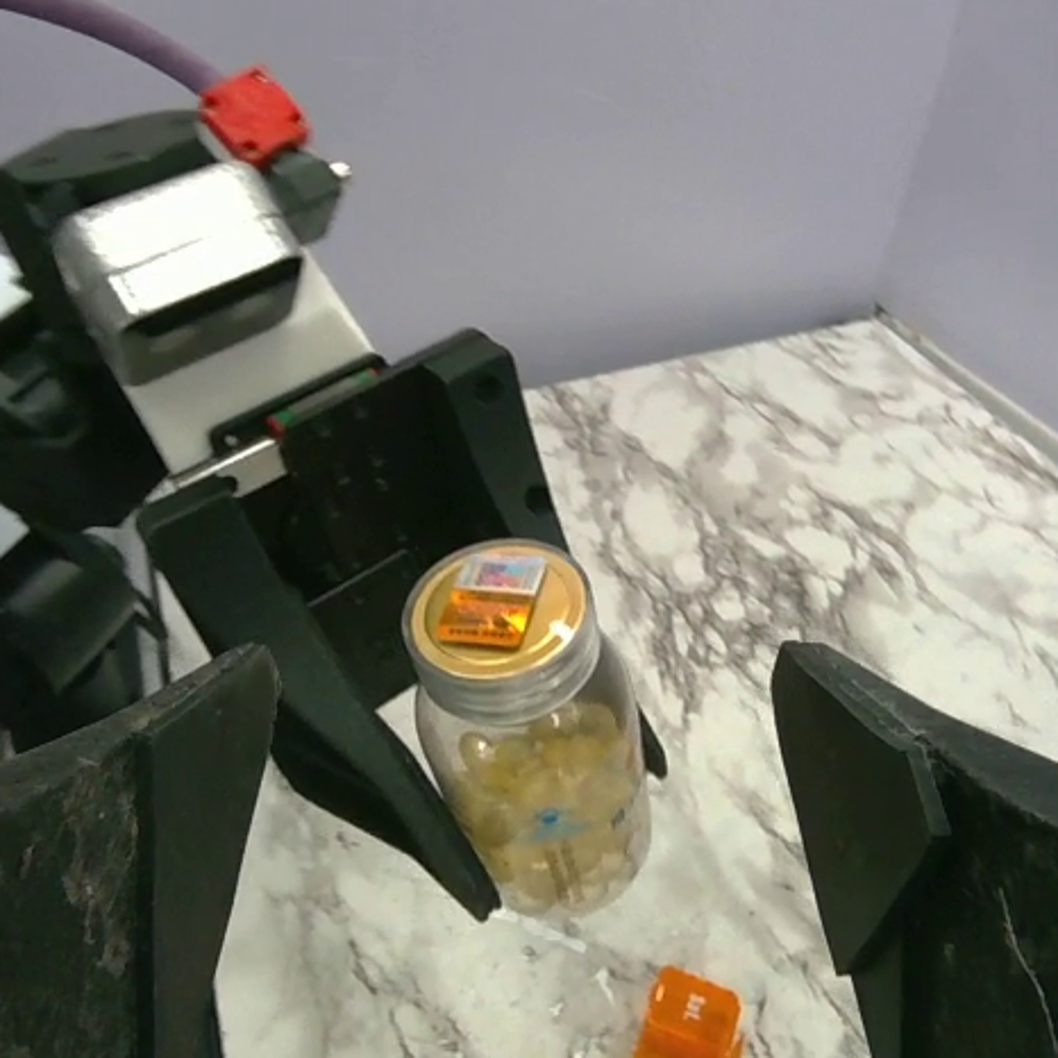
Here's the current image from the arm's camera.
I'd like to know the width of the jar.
The width across the jar works out to 0.047 meters.
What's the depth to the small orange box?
The depth of the small orange box is 0.392 meters.
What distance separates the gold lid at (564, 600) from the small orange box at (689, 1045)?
The direct distance between the gold lid at (564, 600) and the small orange box at (689, 1045) works out to 0.303 meters.
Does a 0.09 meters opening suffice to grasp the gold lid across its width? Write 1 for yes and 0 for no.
1
